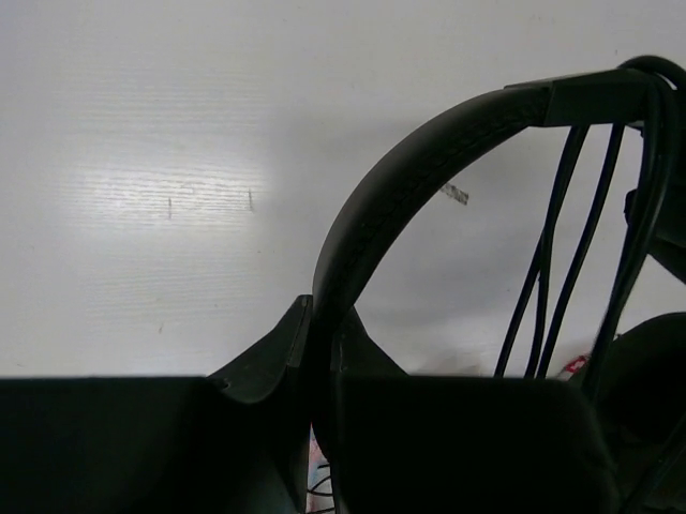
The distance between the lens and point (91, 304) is 34.1 centimetres.
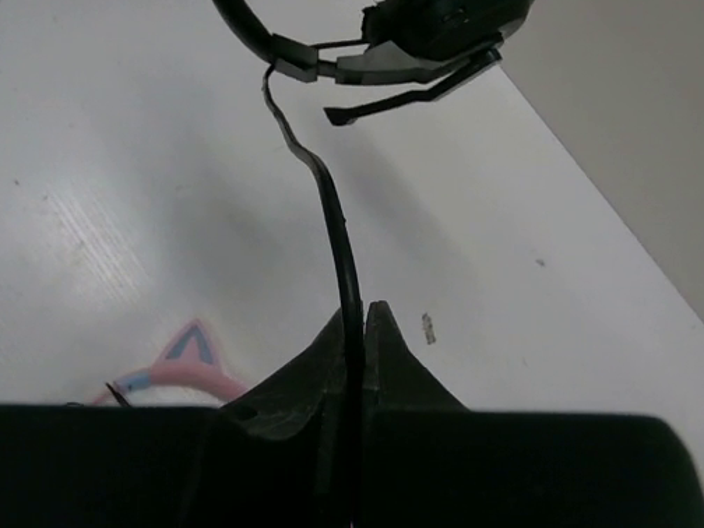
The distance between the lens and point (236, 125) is 55.5 centimetres.
